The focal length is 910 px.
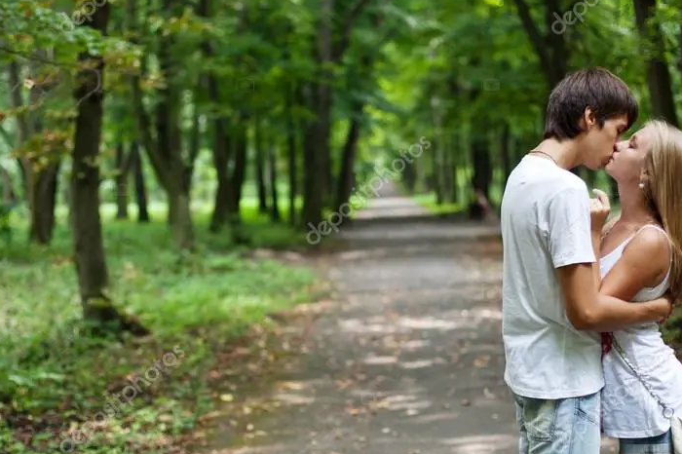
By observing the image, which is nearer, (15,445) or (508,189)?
(508,189)

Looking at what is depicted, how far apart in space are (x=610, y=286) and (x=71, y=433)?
18.0 feet

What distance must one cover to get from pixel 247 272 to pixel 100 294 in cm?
693

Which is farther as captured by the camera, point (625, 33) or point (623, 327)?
point (625, 33)

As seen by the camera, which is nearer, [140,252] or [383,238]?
[140,252]

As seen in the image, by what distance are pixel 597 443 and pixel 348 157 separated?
31.1 metres

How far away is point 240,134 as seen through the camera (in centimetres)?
2720

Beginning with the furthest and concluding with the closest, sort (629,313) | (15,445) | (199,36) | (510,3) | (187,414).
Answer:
1. (510,3)
2. (199,36)
3. (187,414)
4. (15,445)
5. (629,313)

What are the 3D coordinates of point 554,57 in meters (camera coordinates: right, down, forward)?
(4.32, -3.41, 18.67)

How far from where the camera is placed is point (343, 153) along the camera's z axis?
3438 cm

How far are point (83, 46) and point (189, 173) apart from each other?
50.6 feet

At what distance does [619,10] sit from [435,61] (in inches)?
625

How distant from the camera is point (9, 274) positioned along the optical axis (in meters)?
15.7

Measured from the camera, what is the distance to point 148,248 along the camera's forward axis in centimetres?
2242

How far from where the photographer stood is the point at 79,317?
11.9 m

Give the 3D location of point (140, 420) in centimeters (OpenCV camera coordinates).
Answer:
(-173, 167, 782)

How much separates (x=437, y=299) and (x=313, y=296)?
222 centimetres

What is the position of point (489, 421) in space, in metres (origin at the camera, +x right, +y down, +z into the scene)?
(1.27, 1.66, 7.81)

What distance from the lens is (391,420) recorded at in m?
8.05

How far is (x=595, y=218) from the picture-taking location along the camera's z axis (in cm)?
318

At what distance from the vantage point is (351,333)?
494 inches

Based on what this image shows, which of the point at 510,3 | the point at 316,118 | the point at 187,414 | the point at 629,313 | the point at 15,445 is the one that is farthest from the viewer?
the point at 316,118

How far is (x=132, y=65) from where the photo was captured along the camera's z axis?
355 inches
